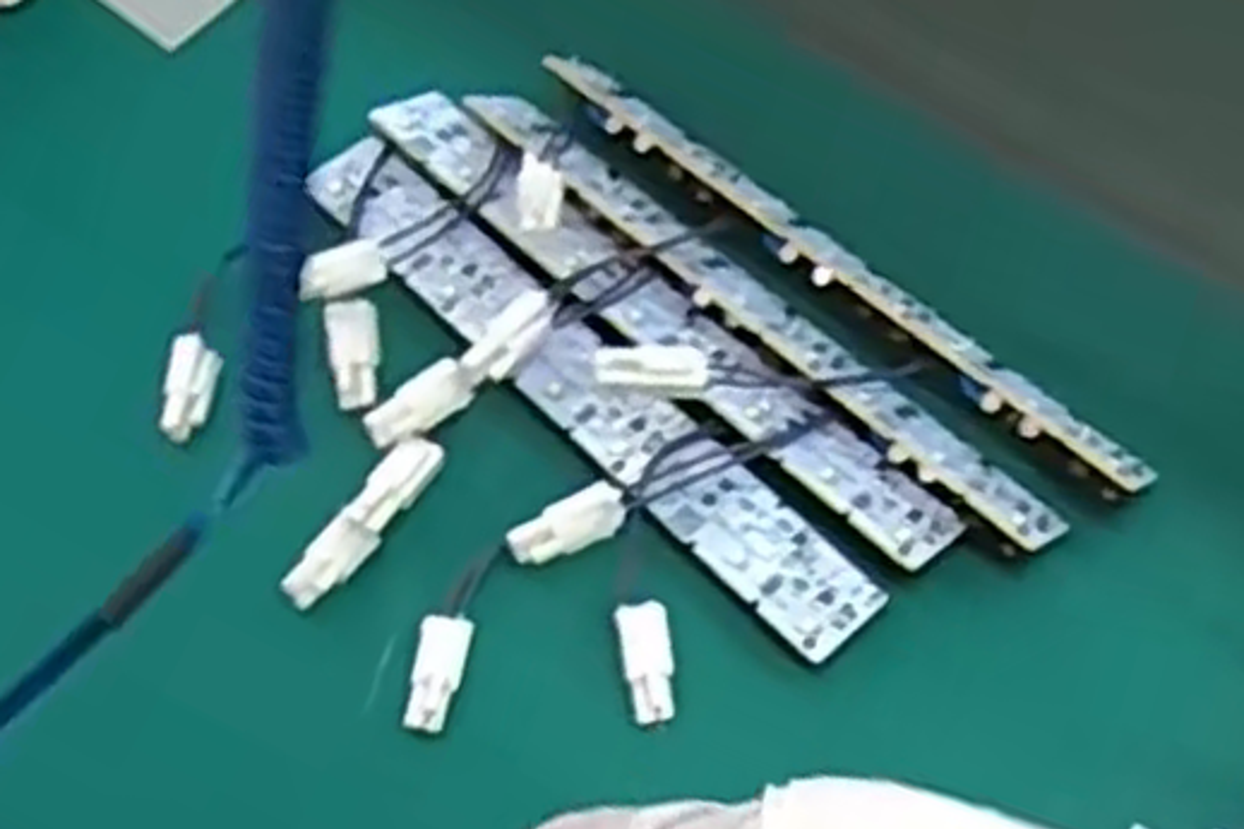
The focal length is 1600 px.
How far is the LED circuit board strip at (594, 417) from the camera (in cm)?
39.8
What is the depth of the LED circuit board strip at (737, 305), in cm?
40.2
